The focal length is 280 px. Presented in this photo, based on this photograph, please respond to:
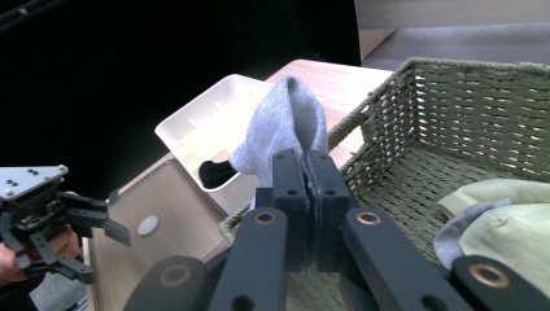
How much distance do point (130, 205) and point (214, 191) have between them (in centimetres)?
27.8

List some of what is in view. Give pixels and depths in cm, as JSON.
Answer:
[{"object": "grey sock", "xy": [286, 122], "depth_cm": 13.6}]

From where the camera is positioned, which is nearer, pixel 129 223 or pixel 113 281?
pixel 113 281

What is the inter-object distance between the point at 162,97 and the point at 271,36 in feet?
2.227

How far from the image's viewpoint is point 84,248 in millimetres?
477

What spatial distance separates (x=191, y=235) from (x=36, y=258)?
170mm

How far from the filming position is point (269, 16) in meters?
1.497

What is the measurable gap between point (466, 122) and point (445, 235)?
0.125 metres

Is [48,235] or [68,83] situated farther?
[68,83]

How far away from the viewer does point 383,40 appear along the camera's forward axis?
1.969 meters

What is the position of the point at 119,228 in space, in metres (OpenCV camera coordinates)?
(-0.196, 0.095, 0.356)

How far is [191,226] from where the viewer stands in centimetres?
41.2

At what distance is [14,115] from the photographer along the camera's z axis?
3.332ft

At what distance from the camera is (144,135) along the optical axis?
1.315m

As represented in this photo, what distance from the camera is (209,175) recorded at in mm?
351

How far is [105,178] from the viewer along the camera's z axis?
4.166 feet

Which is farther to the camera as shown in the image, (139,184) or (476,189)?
(139,184)

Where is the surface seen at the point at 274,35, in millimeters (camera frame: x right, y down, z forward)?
(0, -659, 1555)
